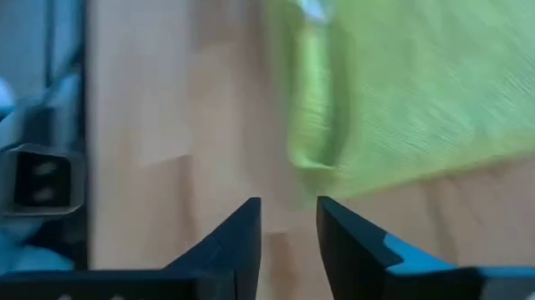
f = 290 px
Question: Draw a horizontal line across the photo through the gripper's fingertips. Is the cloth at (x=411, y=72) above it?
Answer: Yes

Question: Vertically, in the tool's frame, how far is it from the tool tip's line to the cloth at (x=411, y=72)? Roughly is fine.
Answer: 5 centimeters up

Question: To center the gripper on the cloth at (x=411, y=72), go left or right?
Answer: Right

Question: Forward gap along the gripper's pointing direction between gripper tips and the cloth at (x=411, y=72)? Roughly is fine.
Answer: ~5 centimeters

